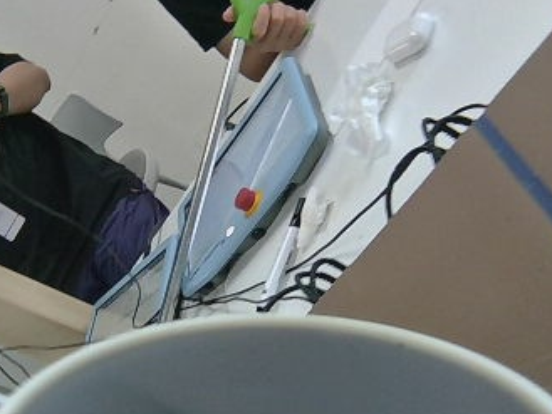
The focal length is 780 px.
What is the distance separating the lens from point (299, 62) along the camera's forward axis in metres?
1.118

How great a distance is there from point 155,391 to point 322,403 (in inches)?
1.29

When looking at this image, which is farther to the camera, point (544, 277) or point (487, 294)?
point (487, 294)

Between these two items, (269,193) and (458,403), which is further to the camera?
(269,193)

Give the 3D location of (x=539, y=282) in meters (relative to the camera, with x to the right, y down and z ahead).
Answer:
(0.134, 0.039, 0.411)

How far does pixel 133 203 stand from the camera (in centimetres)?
159.1

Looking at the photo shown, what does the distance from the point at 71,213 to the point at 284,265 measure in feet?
2.708

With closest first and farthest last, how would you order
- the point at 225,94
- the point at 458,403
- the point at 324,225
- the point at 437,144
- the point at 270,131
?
the point at 458,403
the point at 437,144
the point at 324,225
the point at 270,131
the point at 225,94

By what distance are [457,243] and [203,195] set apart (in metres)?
0.609

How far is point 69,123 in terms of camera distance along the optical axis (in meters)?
1.722

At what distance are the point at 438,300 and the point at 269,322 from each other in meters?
0.336

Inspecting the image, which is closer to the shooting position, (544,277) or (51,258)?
(544,277)

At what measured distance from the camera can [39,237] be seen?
1550 mm

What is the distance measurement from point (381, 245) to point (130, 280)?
0.740m

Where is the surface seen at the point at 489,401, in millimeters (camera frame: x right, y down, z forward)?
(36, 33, 134)

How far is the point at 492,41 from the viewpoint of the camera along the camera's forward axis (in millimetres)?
742

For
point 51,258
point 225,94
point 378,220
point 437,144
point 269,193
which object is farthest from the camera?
point 51,258

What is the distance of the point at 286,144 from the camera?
3.133ft

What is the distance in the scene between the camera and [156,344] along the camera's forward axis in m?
0.143

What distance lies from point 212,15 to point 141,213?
1.372 ft

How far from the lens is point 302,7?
4.417 ft

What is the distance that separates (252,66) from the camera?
1.158 m

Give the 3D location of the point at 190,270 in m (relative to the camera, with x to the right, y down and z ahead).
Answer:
(-0.114, 0.085, 1.031)
